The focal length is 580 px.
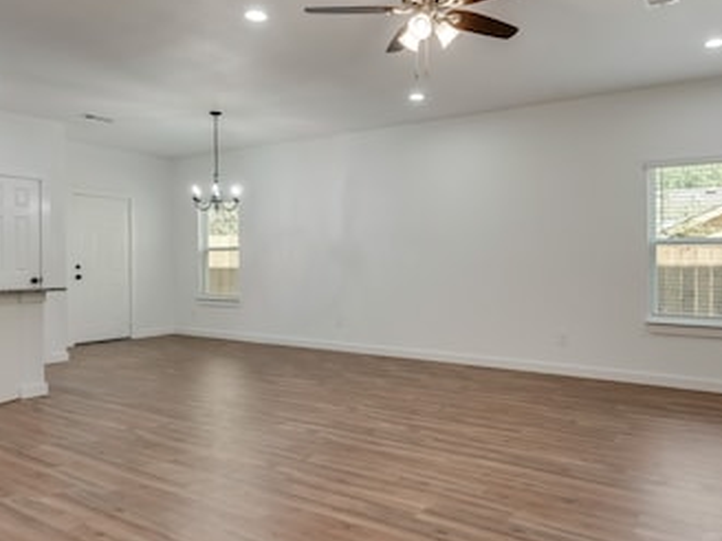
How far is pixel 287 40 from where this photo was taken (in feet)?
14.0

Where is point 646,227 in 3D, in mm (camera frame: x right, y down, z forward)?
(2745, -412, 5297)

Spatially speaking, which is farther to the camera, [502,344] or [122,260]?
[122,260]

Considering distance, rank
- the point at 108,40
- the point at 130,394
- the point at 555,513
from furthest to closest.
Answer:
1. the point at 130,394
2. the point at 108,40
3. the point at 555,513

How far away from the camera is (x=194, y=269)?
30.4 feet

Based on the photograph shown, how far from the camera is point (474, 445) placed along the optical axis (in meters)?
3.71

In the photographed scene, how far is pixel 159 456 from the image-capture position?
3653 millimetres

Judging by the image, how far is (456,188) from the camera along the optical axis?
655 centimetres

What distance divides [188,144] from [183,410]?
471 centimetres

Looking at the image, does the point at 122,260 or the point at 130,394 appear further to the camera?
the point at 122,260

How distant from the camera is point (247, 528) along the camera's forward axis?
2.64 meters

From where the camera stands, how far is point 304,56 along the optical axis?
15.1 feet

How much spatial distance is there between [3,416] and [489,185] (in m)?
4.93

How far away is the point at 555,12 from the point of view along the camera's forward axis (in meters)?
3.67

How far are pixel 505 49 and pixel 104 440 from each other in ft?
13.2

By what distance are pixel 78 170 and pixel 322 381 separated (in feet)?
16.4

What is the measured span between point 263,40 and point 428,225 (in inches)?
124

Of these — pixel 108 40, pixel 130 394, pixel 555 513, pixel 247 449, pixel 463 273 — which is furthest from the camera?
pixel 463 273

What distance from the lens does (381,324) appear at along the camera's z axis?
285 inches

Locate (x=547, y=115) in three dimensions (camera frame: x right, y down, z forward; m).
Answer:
(1.97, -1.63, 5.87)

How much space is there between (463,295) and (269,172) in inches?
137

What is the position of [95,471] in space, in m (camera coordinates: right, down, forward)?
(-1.48, 1.14, 3.41)

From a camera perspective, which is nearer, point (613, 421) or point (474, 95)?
point (613, 421)
